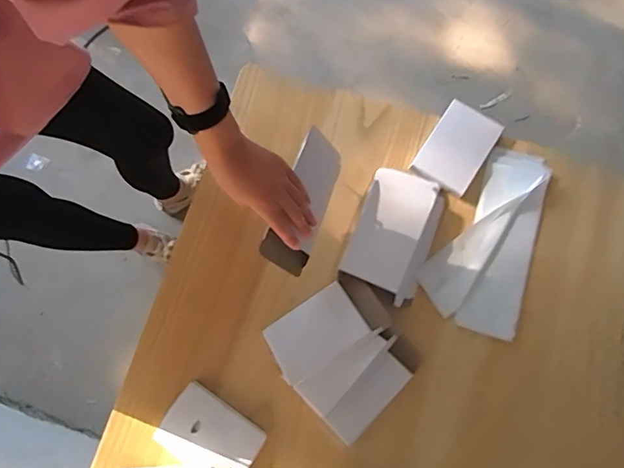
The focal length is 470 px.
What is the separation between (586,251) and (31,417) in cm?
127.7

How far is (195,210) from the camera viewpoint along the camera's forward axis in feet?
2.37

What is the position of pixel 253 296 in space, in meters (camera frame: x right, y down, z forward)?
(-0.088, 0.093, 0.700)

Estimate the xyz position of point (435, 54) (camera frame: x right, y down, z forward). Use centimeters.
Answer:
(35.1, -51.4, 135.8)

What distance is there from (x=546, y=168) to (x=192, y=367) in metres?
0.60

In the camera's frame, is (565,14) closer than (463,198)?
No

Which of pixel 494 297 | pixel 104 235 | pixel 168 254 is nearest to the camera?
pixel 494 297

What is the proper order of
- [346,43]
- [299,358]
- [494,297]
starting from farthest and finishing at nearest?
[346,43], [494,297], [299,358]

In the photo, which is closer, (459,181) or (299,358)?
(299,358)

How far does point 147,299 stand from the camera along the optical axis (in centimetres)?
123.6

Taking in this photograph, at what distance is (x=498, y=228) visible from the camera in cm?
70.9

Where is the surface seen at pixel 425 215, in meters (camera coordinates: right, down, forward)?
(0.160, -0.026, 0.678)

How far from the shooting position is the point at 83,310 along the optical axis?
49.51 inches

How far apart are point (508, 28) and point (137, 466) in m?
1.43

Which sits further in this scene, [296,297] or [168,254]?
[168,254]

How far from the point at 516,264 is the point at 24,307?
125.2 cm

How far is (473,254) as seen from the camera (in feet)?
2.29

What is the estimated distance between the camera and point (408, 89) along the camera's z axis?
1.33m

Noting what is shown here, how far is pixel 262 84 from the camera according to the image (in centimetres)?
75.4

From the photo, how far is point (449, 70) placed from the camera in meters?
1.34

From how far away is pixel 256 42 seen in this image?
54.03 inches

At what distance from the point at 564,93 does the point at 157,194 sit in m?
1.14

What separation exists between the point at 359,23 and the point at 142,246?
2.927 feet
